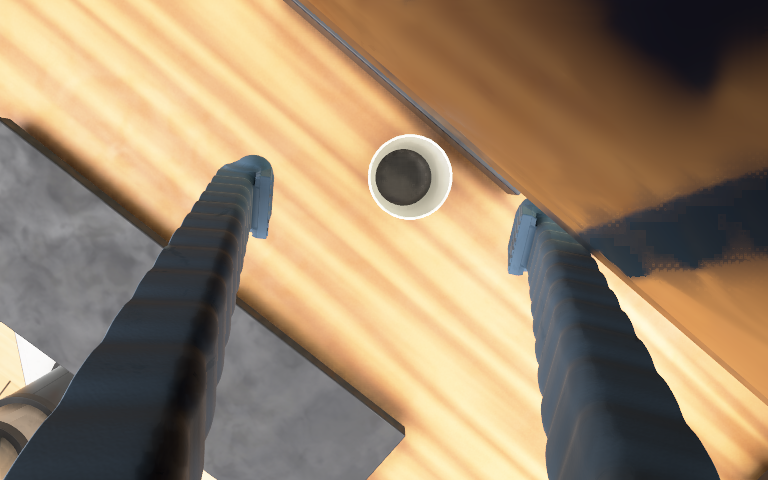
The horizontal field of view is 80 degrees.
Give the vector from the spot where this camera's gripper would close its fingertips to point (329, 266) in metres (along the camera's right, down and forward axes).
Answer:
(-0.068, 0.049, 0.215)

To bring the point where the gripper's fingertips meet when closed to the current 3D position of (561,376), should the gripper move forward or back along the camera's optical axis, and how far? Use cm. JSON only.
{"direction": "back", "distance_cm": 18.0}

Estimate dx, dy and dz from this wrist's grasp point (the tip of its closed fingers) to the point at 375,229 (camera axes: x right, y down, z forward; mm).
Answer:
(-15, 7, 210)

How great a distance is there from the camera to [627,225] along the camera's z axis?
94 millimetres

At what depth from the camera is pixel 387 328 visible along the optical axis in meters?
0.528

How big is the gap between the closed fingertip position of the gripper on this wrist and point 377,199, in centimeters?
8.3

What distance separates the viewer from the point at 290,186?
0.506 metres

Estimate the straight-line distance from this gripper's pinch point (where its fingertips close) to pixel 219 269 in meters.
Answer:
0.177

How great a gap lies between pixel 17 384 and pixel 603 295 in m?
1.700

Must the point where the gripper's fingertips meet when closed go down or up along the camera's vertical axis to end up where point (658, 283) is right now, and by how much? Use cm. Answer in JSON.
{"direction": "down", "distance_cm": 3.0}

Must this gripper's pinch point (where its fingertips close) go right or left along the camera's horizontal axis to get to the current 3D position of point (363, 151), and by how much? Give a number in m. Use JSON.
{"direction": "left", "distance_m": 0.028}

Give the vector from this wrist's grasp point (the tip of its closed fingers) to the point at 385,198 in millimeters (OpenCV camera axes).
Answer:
(-4, -27, 201)

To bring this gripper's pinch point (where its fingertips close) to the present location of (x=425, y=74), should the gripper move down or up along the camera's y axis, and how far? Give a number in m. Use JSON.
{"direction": "up", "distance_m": 0.020}

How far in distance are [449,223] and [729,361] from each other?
379 mm

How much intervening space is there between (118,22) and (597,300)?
544mm

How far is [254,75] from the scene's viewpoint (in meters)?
0.489

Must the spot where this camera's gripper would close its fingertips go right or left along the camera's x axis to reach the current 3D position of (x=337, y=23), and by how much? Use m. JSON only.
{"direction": "left", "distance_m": 0.019}

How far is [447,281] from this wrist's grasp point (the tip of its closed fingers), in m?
0.237

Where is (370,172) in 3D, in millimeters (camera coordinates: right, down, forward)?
(-11, -56, 375)

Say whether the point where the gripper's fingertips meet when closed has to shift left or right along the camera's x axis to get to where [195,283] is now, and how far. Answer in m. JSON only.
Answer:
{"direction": "left", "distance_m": 0.056}
